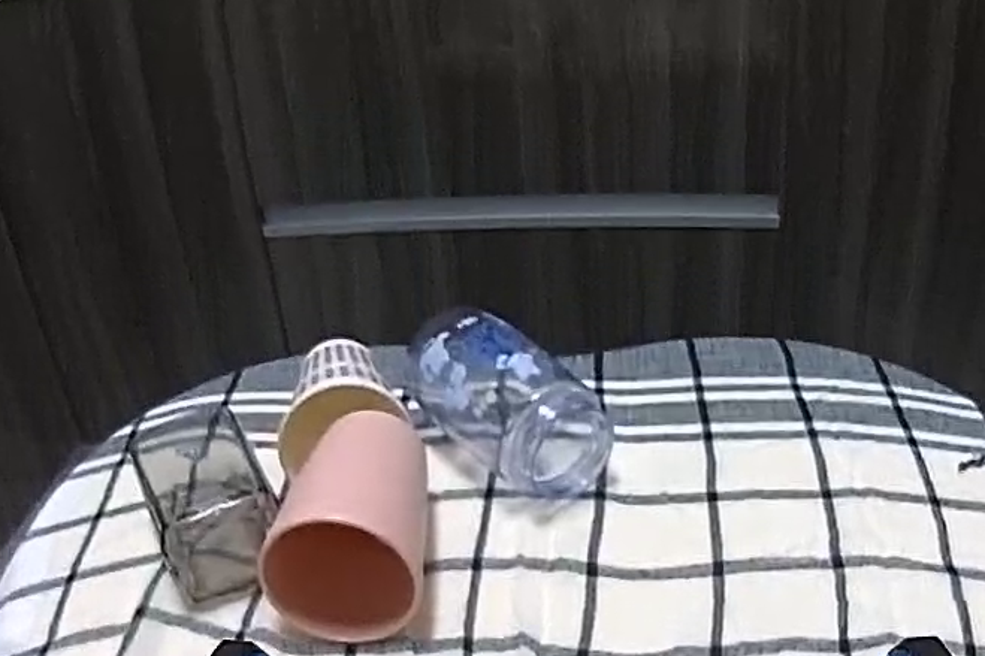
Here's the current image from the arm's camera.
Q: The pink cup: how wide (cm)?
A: 6.8
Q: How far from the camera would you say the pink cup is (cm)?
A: 41.7
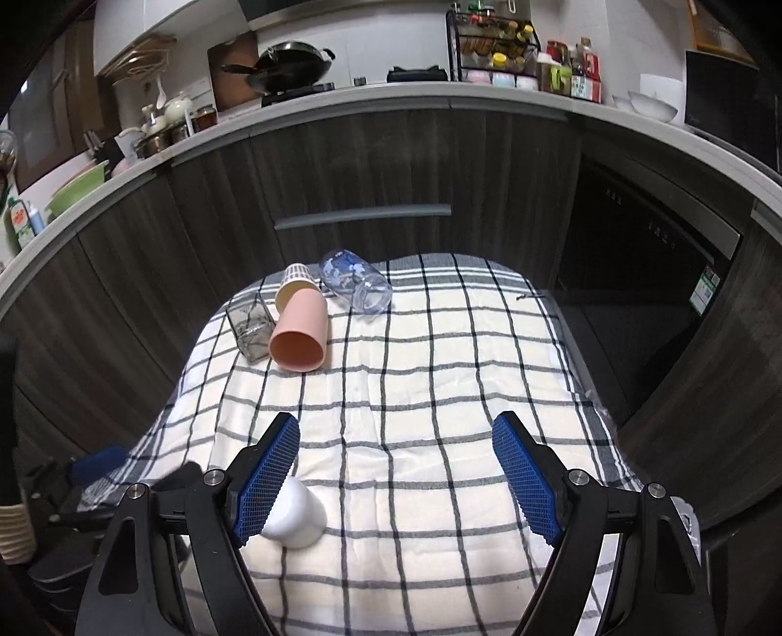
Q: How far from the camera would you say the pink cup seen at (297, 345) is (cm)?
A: 39.0
